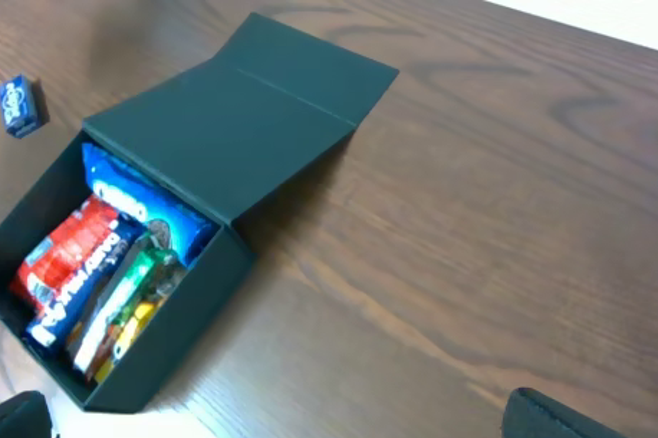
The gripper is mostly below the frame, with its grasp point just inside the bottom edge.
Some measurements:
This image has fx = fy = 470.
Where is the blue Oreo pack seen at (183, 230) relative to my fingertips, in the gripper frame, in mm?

It's 73 mm to the left, 68 mm down and 282 mm forward.

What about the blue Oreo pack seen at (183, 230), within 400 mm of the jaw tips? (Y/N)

Y.

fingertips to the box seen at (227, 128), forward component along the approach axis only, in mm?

About 389 mm along the axis.

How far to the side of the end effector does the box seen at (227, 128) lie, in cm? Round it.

Just about 4 cm to the left.

